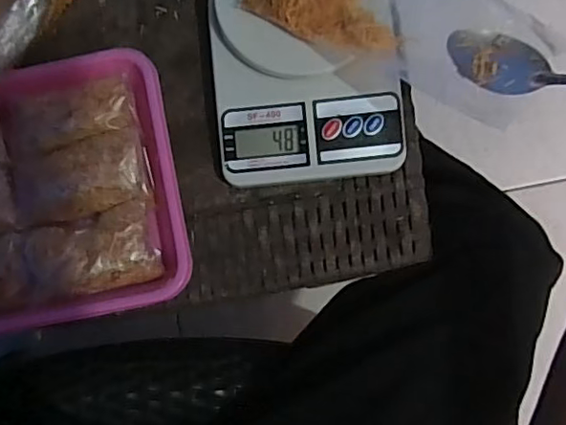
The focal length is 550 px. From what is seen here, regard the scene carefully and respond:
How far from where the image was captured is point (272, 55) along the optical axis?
0.396 meters

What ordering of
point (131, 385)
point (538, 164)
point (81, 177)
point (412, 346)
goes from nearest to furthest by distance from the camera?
point (81, 177)
point (412, 346)
point (131, 385)
point (538, 164)

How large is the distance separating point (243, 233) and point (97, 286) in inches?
4.33

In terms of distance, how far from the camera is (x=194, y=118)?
0.416 m

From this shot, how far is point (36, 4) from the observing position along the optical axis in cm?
35.7

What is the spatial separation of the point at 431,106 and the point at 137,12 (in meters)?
0.563

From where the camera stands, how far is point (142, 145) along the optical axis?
1.222 feet

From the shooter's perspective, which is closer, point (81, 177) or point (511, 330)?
point (81, 177)

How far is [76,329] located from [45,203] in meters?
0.484

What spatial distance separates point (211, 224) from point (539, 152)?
630 mm

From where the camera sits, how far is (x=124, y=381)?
0.501m

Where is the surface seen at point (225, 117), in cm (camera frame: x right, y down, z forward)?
(-4.4, -6.6, 39.2)

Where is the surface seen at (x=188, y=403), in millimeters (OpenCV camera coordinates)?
(-90, 178, 496)

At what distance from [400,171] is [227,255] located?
0.137m

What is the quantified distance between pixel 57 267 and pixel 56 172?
0.214ft

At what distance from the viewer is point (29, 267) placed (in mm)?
353

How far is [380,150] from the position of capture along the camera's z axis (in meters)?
0.400

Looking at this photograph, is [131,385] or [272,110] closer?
[272,110]

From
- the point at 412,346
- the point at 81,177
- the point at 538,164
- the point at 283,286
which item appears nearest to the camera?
the point at 81,177

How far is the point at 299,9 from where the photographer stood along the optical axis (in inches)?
14.66

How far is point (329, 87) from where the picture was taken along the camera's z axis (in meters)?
0.397

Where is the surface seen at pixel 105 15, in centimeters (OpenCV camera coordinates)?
(-13.8, -14.9, 41.7)

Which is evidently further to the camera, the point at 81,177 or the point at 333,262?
the point at 333,262
